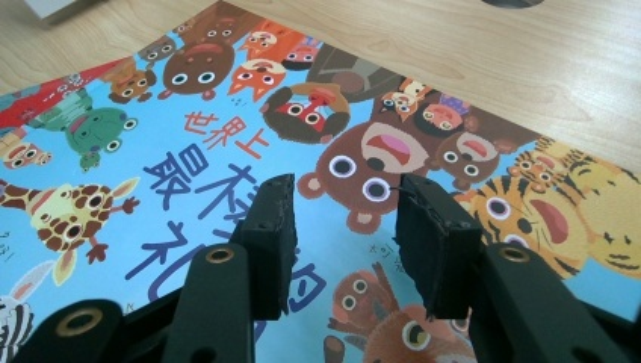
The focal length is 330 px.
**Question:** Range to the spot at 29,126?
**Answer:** 17.8 cm

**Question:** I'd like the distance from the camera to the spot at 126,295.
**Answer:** 12.1 cm

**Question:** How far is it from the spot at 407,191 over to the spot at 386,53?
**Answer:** 15.6 cm

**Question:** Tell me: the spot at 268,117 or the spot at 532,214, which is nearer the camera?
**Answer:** the spot at 532,214

